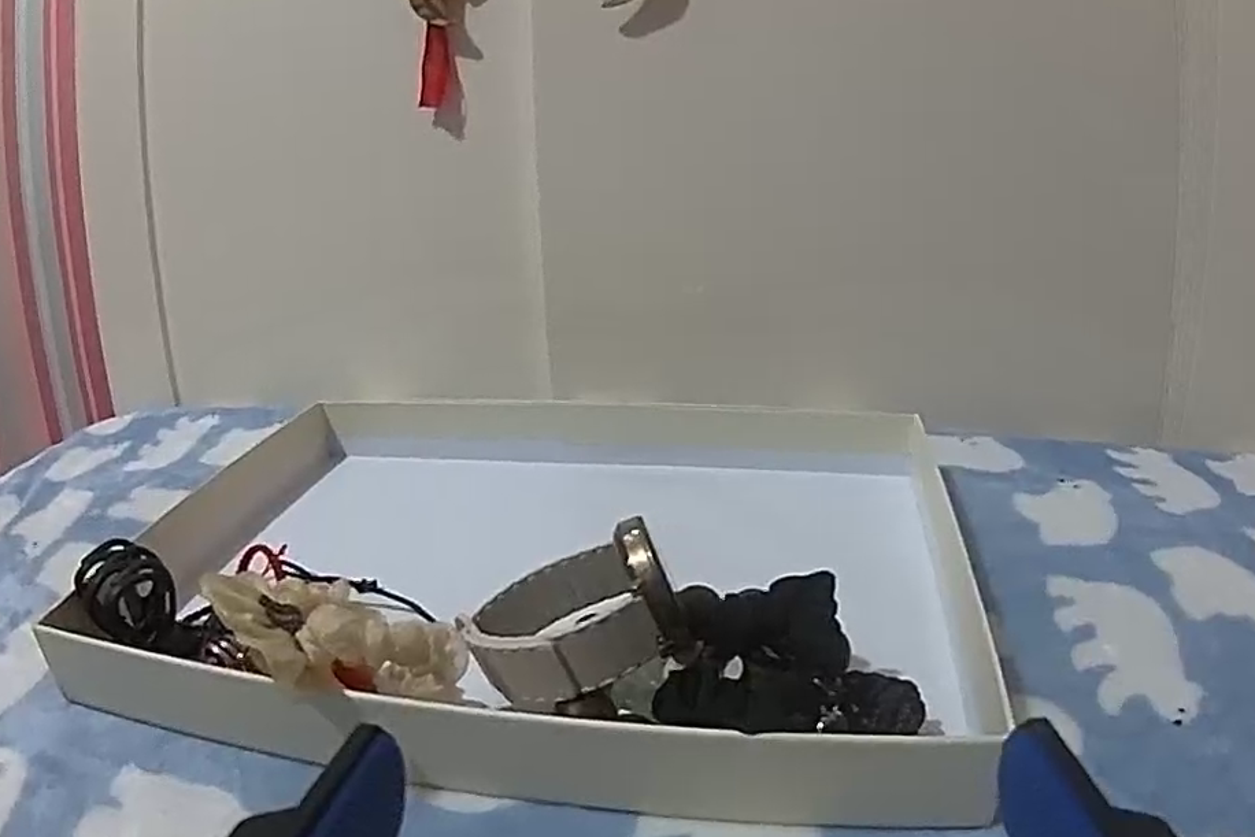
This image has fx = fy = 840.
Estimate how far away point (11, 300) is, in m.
1.207
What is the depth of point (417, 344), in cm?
52.7
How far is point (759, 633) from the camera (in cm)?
24.1
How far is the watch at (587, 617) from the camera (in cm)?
24.8
